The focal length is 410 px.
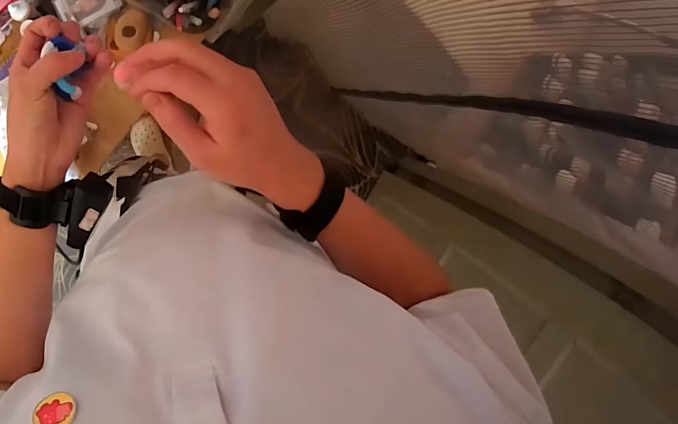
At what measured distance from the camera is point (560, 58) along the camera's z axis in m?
1.44

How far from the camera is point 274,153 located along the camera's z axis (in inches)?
11.80

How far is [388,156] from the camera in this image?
154.2cm

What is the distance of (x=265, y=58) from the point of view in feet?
4.37

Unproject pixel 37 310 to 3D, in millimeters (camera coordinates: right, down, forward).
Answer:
(-258, 98, 280)

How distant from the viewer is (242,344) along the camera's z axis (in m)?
0.23

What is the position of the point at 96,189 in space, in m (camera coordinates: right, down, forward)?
(-0.203, -0.017, 0.298)

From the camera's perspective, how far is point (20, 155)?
0.24 metres

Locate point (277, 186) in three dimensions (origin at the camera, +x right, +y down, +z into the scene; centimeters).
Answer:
(-4.8, -2.0, 31.3)

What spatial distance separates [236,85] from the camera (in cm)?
26.7

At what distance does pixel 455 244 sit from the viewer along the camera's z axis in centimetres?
107.2

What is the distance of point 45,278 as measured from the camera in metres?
0.29
